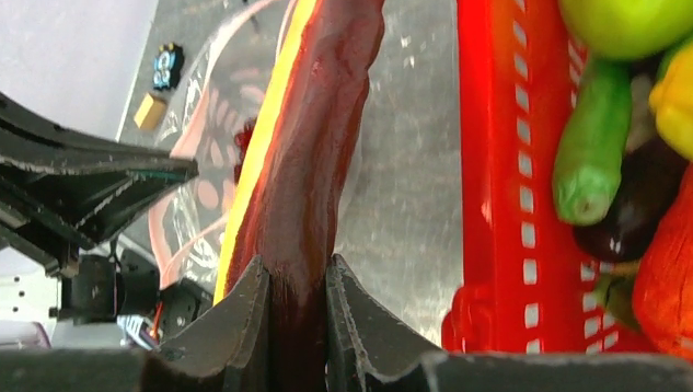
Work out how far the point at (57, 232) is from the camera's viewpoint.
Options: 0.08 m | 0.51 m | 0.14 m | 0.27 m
0.27 m
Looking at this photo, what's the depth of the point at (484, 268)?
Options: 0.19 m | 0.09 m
0.19 m
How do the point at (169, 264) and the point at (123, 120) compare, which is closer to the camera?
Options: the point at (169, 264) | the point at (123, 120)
the point at (169, 264)
